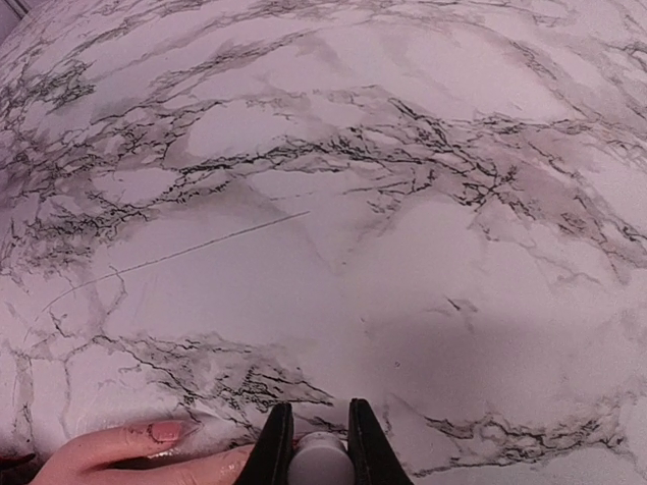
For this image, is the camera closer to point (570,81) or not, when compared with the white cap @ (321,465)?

Nope

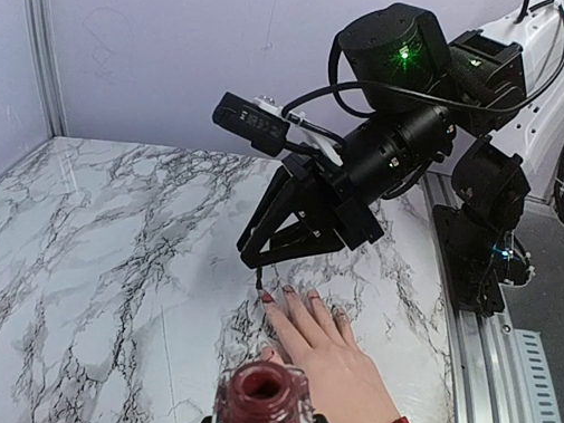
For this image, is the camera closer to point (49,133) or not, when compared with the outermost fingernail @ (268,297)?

Nope

